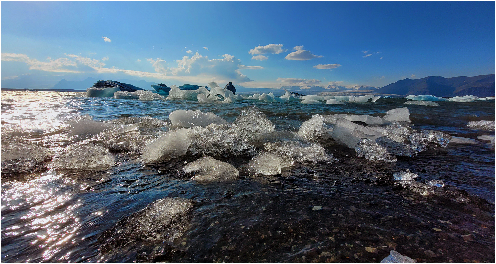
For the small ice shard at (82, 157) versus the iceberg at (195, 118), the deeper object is the iceberg.
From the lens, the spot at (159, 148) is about 198 cm away.
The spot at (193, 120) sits 306 cm from the camera.
